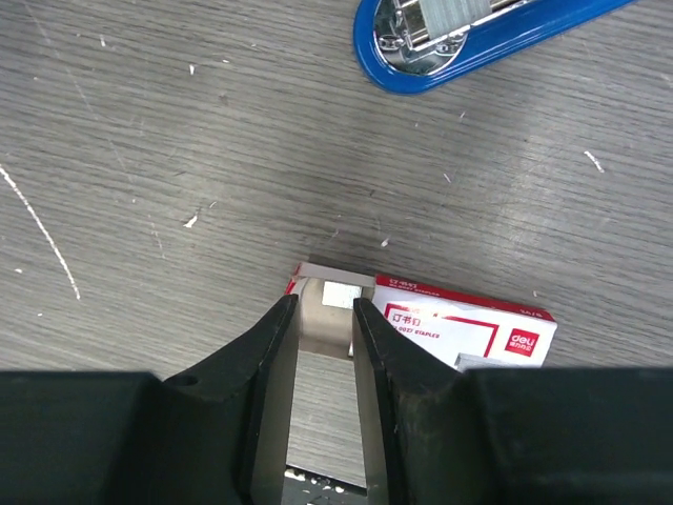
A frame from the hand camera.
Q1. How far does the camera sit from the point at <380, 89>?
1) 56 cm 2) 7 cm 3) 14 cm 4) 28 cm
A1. 3)

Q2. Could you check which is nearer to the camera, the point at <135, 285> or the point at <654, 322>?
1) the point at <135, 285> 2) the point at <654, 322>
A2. 2)

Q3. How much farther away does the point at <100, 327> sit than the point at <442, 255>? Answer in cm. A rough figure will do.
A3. 4 cm

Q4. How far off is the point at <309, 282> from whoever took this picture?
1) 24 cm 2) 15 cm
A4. 2)

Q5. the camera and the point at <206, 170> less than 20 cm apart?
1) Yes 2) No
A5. 1)

